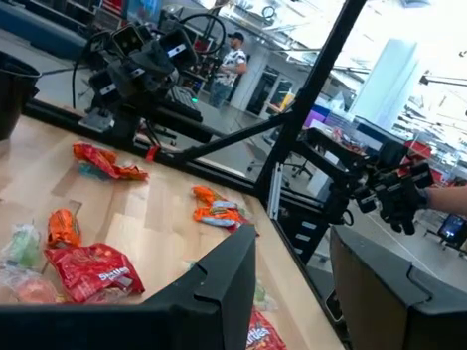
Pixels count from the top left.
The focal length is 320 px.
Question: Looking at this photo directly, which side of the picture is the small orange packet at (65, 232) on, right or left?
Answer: left

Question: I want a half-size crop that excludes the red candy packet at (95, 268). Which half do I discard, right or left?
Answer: left

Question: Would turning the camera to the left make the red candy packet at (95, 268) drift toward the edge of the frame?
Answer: no

